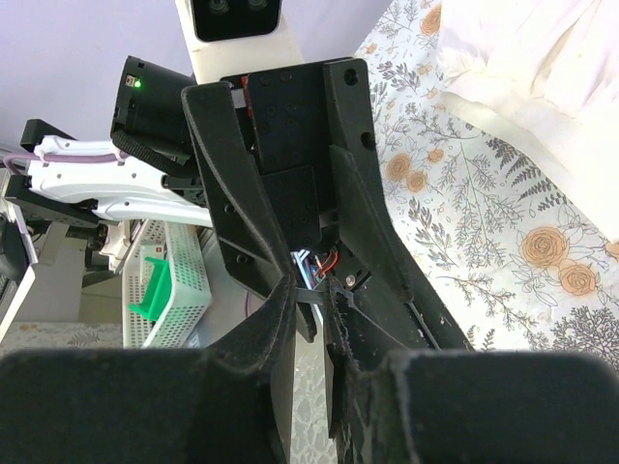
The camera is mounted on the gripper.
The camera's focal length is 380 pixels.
<question>does the spot at pixel column 46, row 157 exceed 20 centimetres in distance from the camera</question>
<answer>yes</answer>
<question>does the spot at pixel column 240, row 110 exceed 30 centimetres in distance from the camera</question>
<answer>no</answer>
<question>does the spot at pixel column 334, row 16 exceed 90 centimetres in distance from the camera</question>
<answer>no</answer>
<question>does the spot at pixel column 192, row 354 exceed 8 centimetres in distance from the camera</question>
<answer>no</answer>
<question>does the spot at pixel column 503, row 117 exceed 22 centimetres in distance from the camera</question>
<answer>yes</answer>
<question>does the spot at pixel column 329, row 265 exceed 40 centimetres in distance from the camera</question>
<answer>yes</answer>
<question>Less than 7.2 centimetres from the camera: is that where the spot at pixel column 171, row 402 is?</question>
<answer>yes</answer>
